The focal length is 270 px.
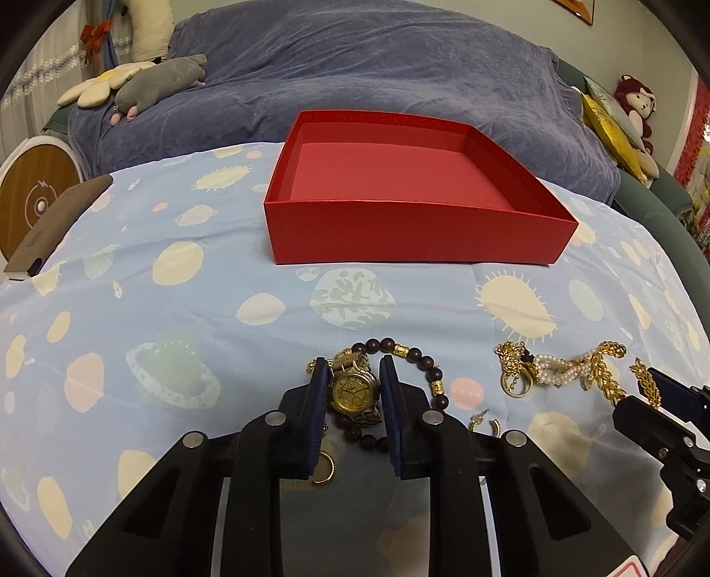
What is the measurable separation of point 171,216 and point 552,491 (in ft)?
1.011

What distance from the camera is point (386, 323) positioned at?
15.6cm

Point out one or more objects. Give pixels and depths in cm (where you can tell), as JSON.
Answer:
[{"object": "red box", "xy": [413, 209], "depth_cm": 15.4}, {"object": "dark bead bracelet", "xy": [426, 369]}, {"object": "gold hoop", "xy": [324, 471]}, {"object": "blue patterned cloth", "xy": [178, 311], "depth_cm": 14.9}, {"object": "gold watch", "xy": [354, 389], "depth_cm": 11.9}]

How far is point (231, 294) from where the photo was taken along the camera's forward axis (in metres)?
0.161

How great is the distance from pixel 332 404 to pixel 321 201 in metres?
0.106

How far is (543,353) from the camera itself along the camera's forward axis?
15.0 centimetres

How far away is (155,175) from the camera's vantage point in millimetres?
266

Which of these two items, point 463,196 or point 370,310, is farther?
point 463,196

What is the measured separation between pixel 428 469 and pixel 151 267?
22.0cm

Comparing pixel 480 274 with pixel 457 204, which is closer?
pixel 457 204

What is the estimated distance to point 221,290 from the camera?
0.533 feet

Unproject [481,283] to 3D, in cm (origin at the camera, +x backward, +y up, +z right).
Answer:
(-18.4, 1.1, 9.0)

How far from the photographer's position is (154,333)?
0.137 m

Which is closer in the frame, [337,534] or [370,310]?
[337,534]

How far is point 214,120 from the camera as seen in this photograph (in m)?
0.597

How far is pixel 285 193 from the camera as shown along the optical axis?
0.672ft

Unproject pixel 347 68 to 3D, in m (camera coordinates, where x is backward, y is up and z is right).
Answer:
(-0.771, 0.870, -0.035)

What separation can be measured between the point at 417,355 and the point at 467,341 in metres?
0.035
